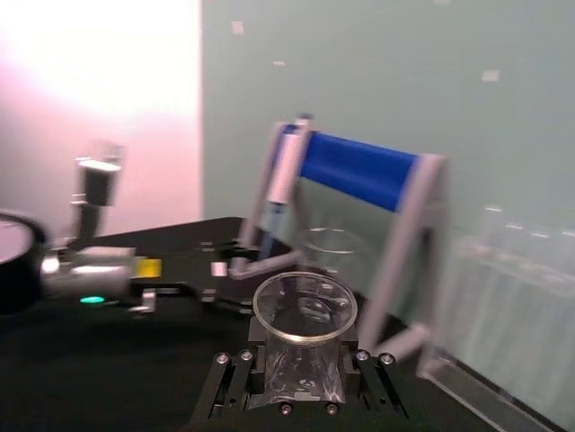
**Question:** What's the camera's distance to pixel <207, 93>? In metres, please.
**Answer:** 0.992 metres

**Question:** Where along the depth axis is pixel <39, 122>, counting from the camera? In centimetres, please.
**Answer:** 86.6 centimetres

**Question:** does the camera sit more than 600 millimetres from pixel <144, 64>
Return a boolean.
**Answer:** true

